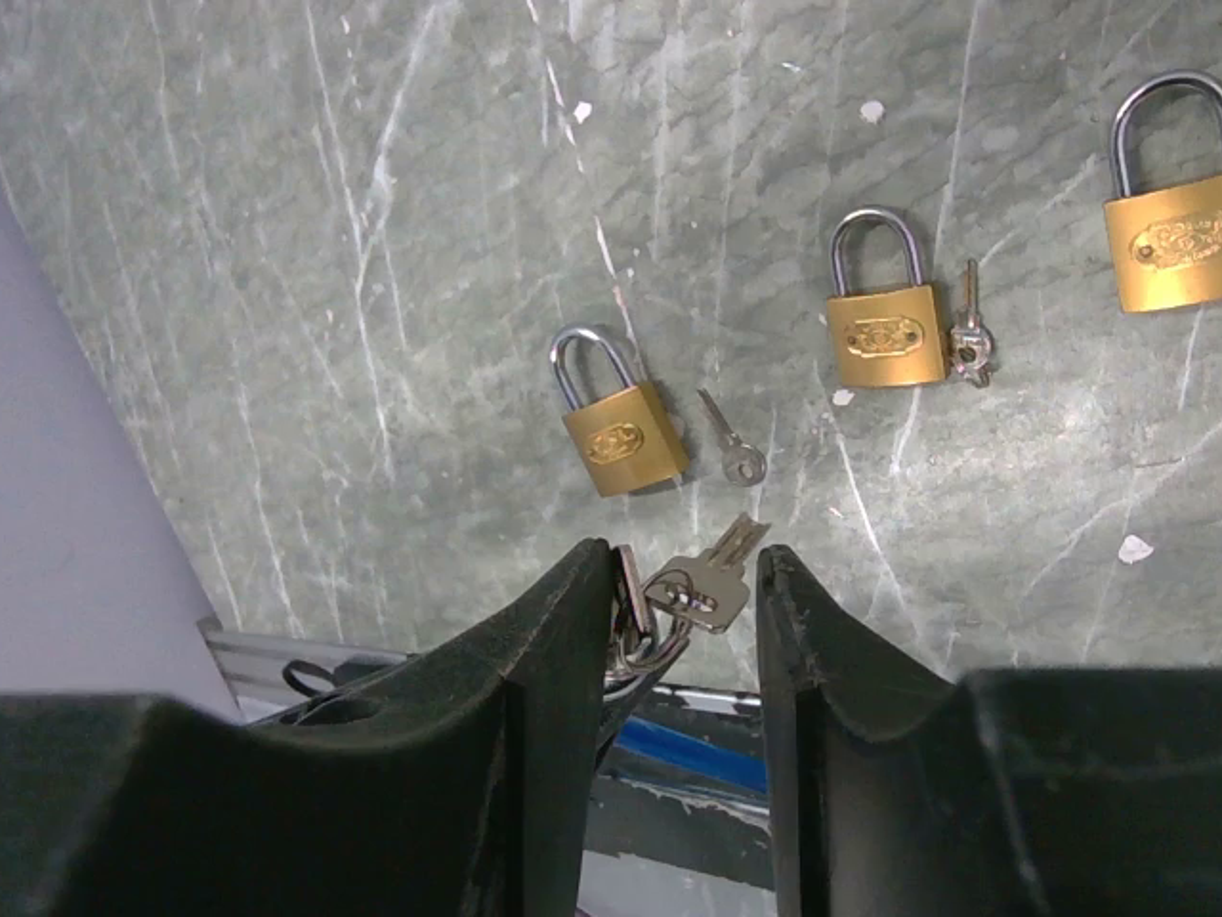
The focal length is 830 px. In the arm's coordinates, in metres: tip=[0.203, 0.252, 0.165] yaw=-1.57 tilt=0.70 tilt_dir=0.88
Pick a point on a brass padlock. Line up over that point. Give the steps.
Brass padlock: pixel (1190, 239)
Going straight down, the gripper lands at: (959, 340)
Gap right in the image ≈ 0.058 m
Gap up in the image ≈ 0.039 m
Image right, in the arm's axes = (cos(yaw), sin(yaw)) = (cos(-1.57), sin(-1.57)) = (0.001, -1.000)
Image up, in the arm's axes = (-sin(yaw), cos(yaw)) = (1.000, 0.001)
Move = gap right * image right + gap up * image up = 0.058 * (0.001, -1.000) + 0.039 * (1.000, 0.001) = (0.039, -0.058) m
Goal = tip + move = (0.203, 0.252) + (0.039, -0.058) = (0.242, 0.194) m
Length of the move = sqrt(0.039^2 + (-0.058)^2) = 0.070 m
Lined up before moving (within 0.02 m)? 0.070 >= 0.02, so no
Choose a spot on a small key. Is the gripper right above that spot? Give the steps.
Small key: pixel (741, 457)
Going straight down, the gripper lands at: (959, 340)
Gap right in the image ≈ -0.080 m
Gap up in the image ≈ -0.062 m
Image right, in the arm's axes = (cos(yaw), sin(yaw)) = (cos(-1.57), sin(-1.57)) = (0.001, -1.000)
Image up, in the arm's axes = (-sin(yaw), cos(yaw)) = (1.000, 0.001)
Move = gap right * image right + gap up * image up = -0.080 * (0.001, -1.000) + (-0.062) * (1.000, 0.001) = (-0.062, 0.080) m
Goal = tip + move = (0.203, 0.252) + (-0.062, 0.080) = (0.141, 0.332) m
Length of the move = sqrt((-0.062)^2 + 0.080^2) = 0.101 m
Lined up (within 0.02 m)? 0.101 >= 0.02, so no
